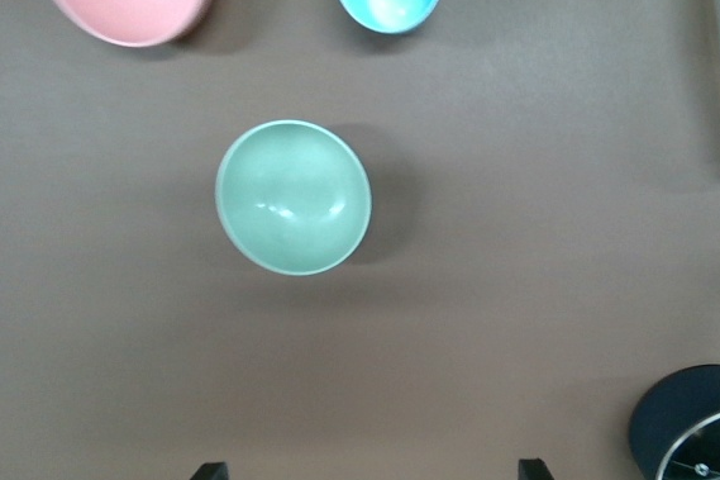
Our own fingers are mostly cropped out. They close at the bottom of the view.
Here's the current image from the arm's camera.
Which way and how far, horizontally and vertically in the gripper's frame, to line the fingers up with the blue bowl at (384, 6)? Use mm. left: 7 mm / up: 269 mm
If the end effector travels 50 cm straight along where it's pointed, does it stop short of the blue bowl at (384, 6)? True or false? false
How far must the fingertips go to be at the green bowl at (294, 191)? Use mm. about 353 mm
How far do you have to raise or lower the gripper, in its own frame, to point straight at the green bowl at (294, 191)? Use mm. up: 116 mm
